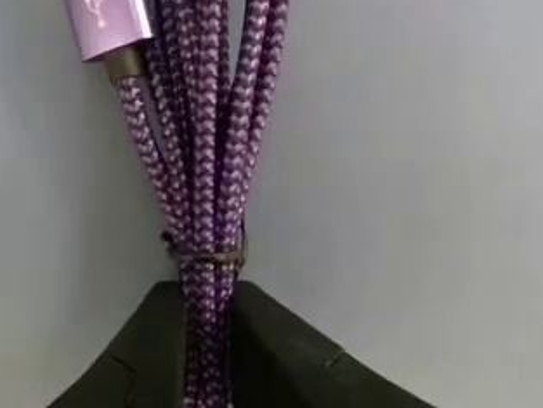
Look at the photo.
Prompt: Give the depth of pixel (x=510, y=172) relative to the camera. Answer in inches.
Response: 4.6 inches

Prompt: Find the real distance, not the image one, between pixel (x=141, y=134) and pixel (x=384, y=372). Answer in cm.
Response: 6.7 centimeters

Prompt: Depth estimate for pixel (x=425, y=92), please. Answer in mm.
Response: 113 millimeters

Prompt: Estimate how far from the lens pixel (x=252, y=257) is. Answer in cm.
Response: 11.0 centimeters

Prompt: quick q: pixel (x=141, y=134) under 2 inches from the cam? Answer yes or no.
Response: no

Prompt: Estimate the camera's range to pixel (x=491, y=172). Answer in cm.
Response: 11.7 centimeters

